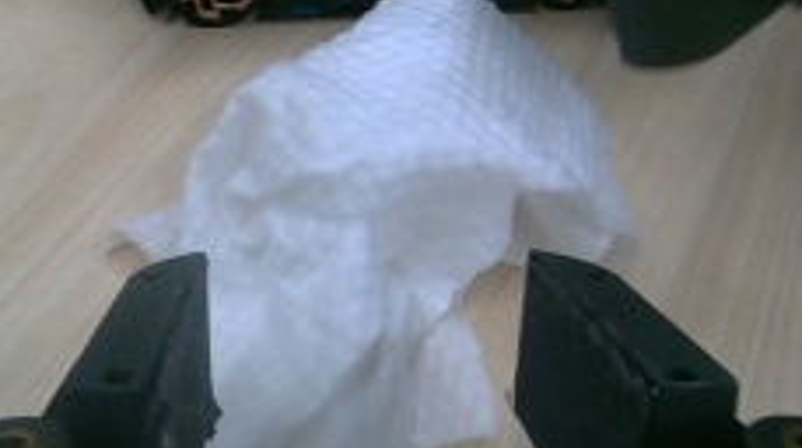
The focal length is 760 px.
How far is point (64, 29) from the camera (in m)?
0.171
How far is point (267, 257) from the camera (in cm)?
11.2
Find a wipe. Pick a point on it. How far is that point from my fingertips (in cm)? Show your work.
Where the fingertips would meet: pixel (360, 316), depth ≈ 11.4 cm
Wipe: pixel (393, 229), depth ≈ 11.5 cm
Ahead = object depth - fingertip depth = 11.5 - 11.4 = 0.1 cm
Right of the fingertips ≈ 0.5 cm
Down from the fingertips ≈ -1.3 cm
Distance = √(ahead² + right² + down²) = √(0.1² + 0.5² + (-1.3)²) = 1.4 cm
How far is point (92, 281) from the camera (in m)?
0.139
